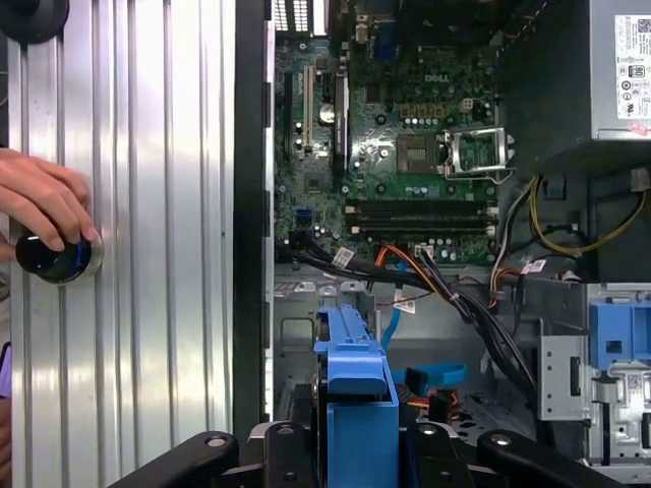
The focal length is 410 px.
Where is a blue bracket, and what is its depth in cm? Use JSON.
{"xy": [620, 325], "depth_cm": 27.8}
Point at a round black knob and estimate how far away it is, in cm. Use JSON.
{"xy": [57, 268], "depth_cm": 39.5}
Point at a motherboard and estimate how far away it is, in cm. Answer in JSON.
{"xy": [367, 111], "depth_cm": 43.2}
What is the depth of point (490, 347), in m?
0.338
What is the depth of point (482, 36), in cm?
37.1
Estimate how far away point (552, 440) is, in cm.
31.8
